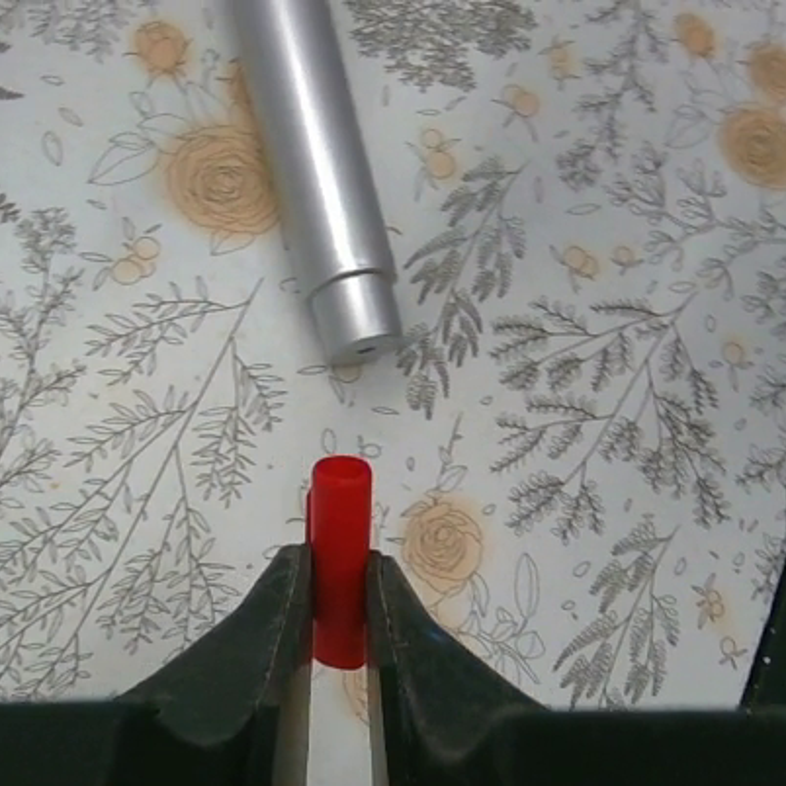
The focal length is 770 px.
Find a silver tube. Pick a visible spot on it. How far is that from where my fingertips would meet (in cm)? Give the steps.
Where the fingertips would meet: at (341, 569), depth ≈ 14.9 cm
Silver tube: at (292, 57), depth ≈ 24.1 cm
Forward = object depth - fingertip depth = 24.1 - 14.9 = 9.2 cm
Right of the fingertips ≈ -1.6 cm
Down from the fingertips ≈ -15.0 cm
Total distance = sqrt(forward^2 + right^2 + down^2) = sqrt(9.2^2 + (-1.6)^2 + (-15.0)^2) = 17.7 cm
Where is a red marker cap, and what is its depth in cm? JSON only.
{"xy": [339, 499], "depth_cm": 13.4}
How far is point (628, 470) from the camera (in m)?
0.265
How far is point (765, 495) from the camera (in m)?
0.274
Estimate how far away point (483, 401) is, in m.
0.260
